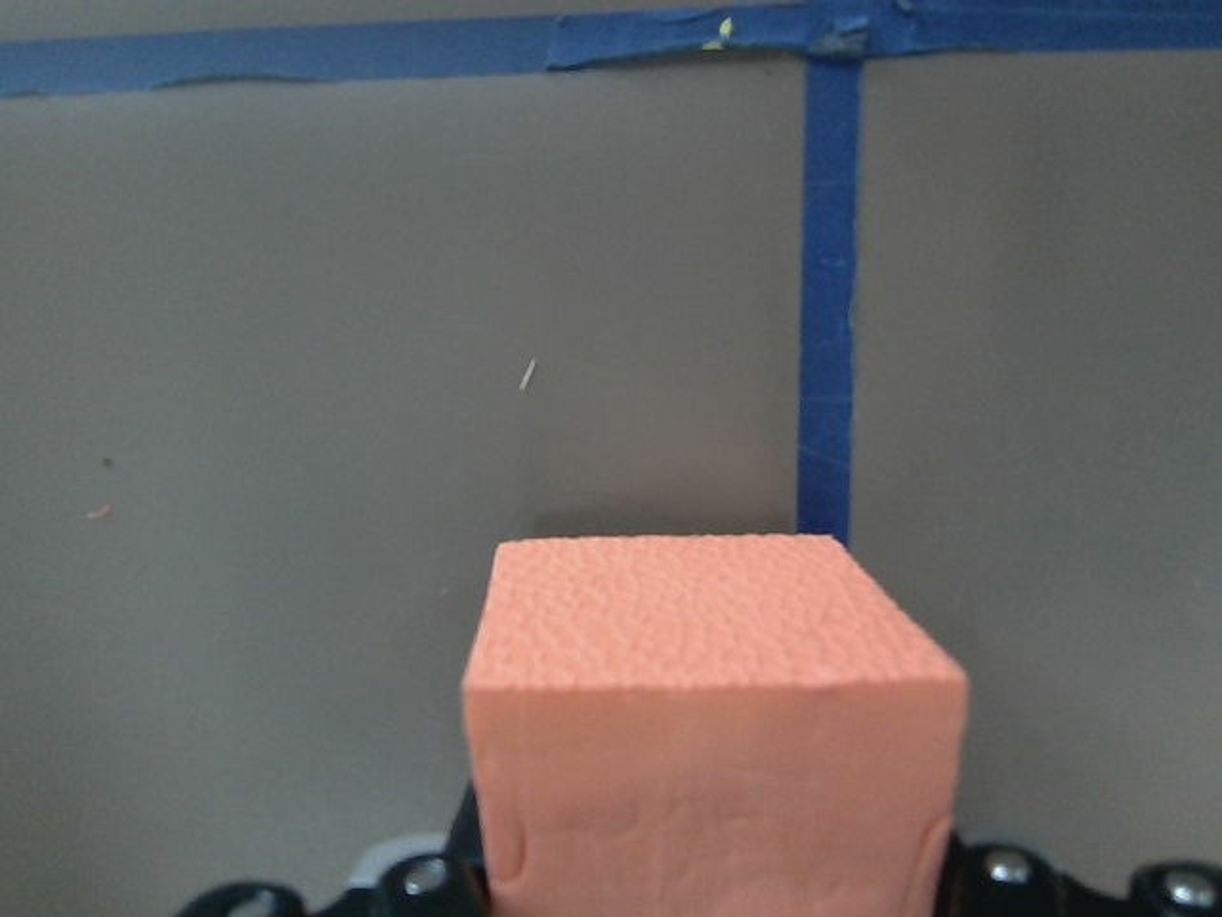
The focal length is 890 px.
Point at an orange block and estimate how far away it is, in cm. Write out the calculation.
Pixel: (715, 730)
Endpoints: (466, 725), (963, 725)
Span in the image = 963 - 466 = 497 px
Actual span ~ 6.6 cm
Distance = focal length * actual span / span in the image = 890 * 6.6 / 497 = 11.8 cm
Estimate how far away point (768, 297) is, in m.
0.161
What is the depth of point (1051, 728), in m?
0.168
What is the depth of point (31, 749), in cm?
18.1
